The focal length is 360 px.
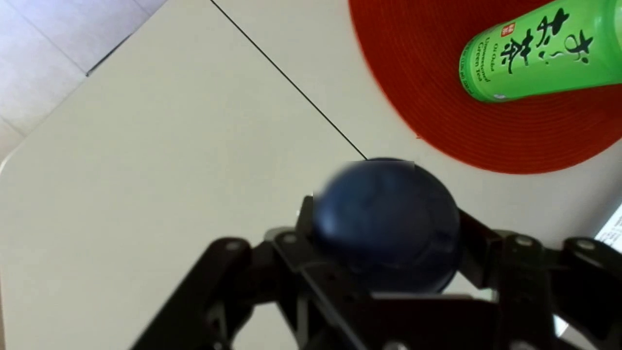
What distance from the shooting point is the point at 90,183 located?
297 mm

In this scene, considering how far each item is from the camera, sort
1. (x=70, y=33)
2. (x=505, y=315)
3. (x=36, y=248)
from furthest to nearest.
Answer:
(x=70, y=33)
(x=36, y=248)
(x=505, y=315)

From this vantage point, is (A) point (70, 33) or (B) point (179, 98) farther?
(A) point (70, 33)

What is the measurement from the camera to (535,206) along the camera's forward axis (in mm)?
358

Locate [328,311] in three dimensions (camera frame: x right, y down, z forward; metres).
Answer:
(0.004, 0.032, 0.084)

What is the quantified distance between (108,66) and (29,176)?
0.110 meters

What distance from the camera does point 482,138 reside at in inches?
13.45

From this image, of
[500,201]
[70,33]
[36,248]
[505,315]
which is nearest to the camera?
[505,315]

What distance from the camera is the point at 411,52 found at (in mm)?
323

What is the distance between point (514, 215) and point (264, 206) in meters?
0.248

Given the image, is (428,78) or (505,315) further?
(428,78)

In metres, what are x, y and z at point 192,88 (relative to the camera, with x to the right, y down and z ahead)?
(-0.101, -0.073, 0.301)

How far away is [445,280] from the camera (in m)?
0.128

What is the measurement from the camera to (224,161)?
31.0 cm

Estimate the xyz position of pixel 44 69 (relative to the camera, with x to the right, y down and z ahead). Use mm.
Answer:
(-692, -275, 922)

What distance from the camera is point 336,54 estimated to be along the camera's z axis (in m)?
0.316

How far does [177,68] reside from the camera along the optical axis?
29.8cm

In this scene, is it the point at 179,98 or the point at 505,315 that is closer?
the point at 505,315

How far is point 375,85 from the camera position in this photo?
1.062 feet

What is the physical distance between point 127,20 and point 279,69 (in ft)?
2.746

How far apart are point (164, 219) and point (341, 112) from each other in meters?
0.181

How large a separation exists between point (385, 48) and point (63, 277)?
0.341 m

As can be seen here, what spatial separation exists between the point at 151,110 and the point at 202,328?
25.8cm
